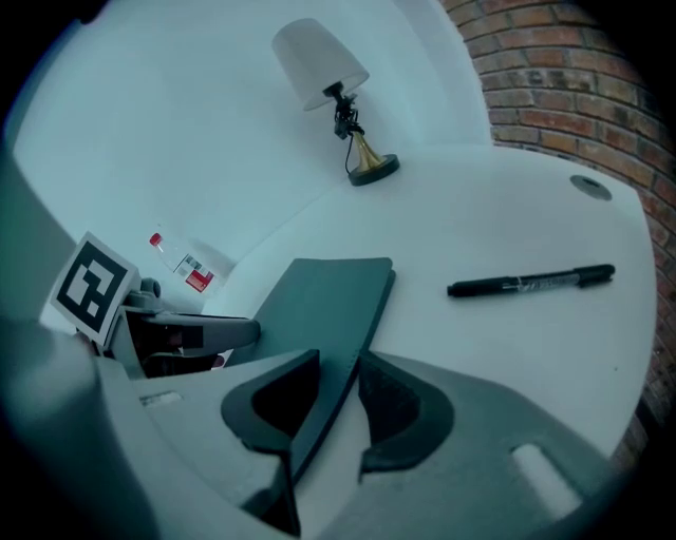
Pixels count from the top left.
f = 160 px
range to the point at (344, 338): 12.0 centimetres
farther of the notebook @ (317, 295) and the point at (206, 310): the point at (206, 310)
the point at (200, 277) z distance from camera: 34.0 centimetres
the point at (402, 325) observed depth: 10.8 centimetres
